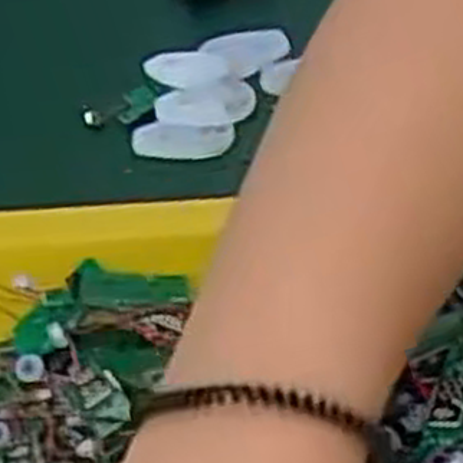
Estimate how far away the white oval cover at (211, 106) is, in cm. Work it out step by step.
Edges: (155, 115), (256, 97)
True span ~ 3.7 cm
Span in the image = sqrt((256 - 155)**2 + (115 - 97)**2) = 103 px
Focal length ~ 1130 px
Distance = focal length * true span / span in the image = 1130 * 3.7 / 103 = 40.6 cm
